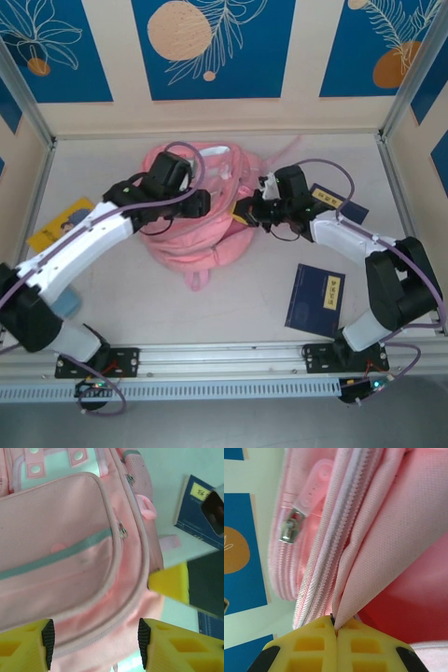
<question>the large soft pink fabric backpack located at (37, 532) less than 80 mm from the end effector fingertips</question>
<answer>Nope</answer>
<question>With 170 mm more along my pointing direction, would I still be short of the dark blue booklet located at (198, 518)?</question>
<answer>Yep</answer>
<question>Right or left: which way to slide the gripper toward the dark blue booklet located at (198, 518)?</question>
<answer>Right</answer>
